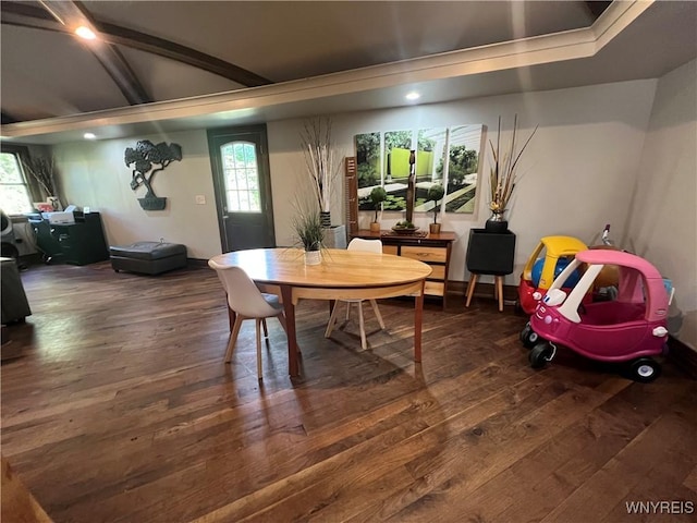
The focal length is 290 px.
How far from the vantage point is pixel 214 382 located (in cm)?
206

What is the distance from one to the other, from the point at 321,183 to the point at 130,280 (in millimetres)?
3291

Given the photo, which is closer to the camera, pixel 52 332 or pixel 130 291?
pixel 52 332

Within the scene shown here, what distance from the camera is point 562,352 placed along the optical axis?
7.67 feet

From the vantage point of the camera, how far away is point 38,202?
5812mm

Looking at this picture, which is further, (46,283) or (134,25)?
(46,283)

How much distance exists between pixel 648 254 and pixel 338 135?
3457 millimetres

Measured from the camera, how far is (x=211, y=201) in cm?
483

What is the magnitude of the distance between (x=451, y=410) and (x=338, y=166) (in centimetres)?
314

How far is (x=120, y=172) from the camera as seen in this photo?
529cm

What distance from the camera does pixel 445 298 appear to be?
3.21 m

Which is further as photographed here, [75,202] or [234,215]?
[75,202]

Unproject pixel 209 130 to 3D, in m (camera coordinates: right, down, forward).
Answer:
(-2.14, -2.02, 4.49)

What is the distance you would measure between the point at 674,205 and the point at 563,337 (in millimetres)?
1503

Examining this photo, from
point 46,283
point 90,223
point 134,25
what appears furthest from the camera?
point 90,223

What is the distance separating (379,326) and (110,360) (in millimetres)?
2296

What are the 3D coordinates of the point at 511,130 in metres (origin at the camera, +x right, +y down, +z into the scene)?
(1.74, -1.40, 3.12)

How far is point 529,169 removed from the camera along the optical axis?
123 inches

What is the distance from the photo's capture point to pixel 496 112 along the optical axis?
10.2 ft

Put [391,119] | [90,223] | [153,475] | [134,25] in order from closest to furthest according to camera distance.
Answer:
[153,475]
[134,25]
[391,119]
[90,223]

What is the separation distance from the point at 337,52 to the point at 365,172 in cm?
132

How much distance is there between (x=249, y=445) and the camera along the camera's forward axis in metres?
1.56

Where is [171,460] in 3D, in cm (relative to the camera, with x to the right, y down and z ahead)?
(-90, 102, 149)
